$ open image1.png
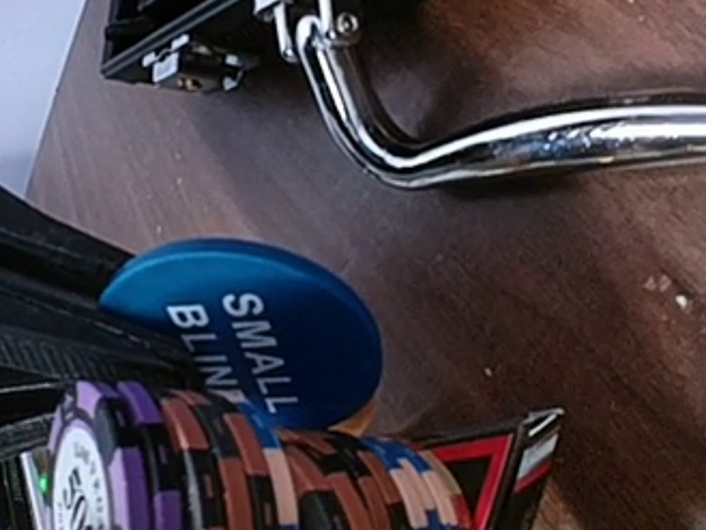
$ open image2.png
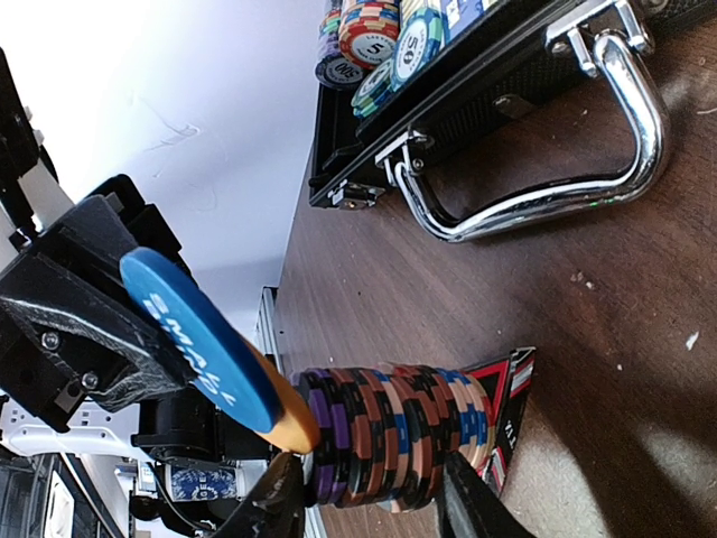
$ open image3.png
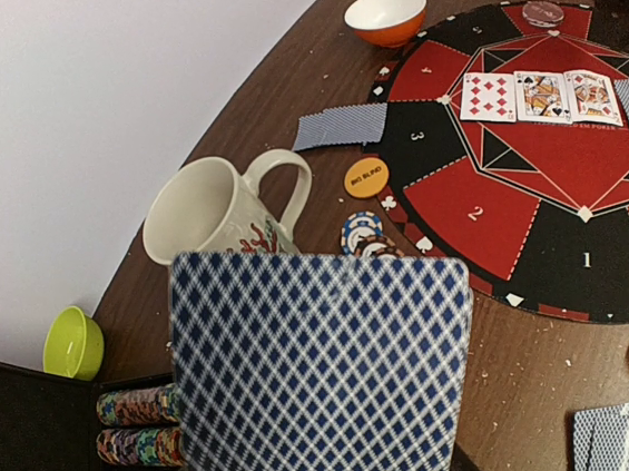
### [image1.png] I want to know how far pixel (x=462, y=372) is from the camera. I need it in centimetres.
13.4 centimeters

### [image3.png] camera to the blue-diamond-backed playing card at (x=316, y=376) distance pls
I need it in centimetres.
6.5 centimeters

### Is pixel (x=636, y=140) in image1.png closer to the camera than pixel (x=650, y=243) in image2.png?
No

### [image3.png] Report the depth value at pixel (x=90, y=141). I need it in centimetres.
43.0 centimeters

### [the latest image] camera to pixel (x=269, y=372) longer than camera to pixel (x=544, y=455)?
No

